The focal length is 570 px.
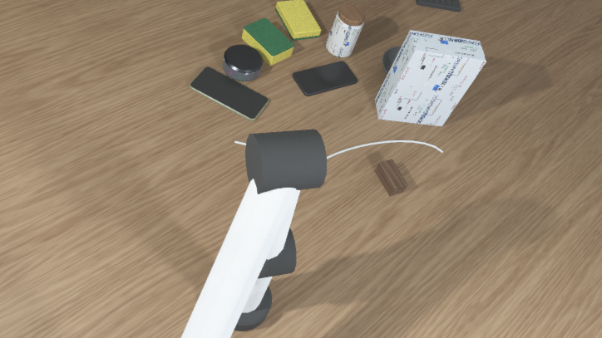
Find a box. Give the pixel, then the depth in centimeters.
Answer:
(428, 78), 116.3 centimeters

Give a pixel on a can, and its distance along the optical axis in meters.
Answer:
[242,62], 1.217 meters

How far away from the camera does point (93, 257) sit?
0.94 metres

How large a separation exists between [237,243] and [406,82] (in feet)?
2.13

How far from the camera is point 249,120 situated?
1173 mm

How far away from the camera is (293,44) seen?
1.29 meters

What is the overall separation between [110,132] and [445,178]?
0.69 meters

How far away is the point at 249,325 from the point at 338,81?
61.2 cm

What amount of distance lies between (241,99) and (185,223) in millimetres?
314

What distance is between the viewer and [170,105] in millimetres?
1152

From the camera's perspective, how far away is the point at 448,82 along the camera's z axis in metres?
1.18

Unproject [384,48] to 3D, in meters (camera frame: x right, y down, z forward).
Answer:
(0.208, -0.300, 1.408)

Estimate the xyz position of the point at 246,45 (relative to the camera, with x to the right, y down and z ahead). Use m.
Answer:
(-0.119, -0.272, 1.250)

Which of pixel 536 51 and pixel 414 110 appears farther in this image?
pixel 536 51

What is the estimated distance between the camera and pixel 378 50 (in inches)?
55.09

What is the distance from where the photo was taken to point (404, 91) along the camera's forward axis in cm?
119.4

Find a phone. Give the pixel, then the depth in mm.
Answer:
[324,78], 1287 mm

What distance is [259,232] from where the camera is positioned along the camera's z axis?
25.55 inches

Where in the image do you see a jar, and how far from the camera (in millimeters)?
(345, 30), 1278 millimeters

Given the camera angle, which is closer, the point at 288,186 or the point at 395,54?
the point at 288,186

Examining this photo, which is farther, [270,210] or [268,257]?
[268,257]
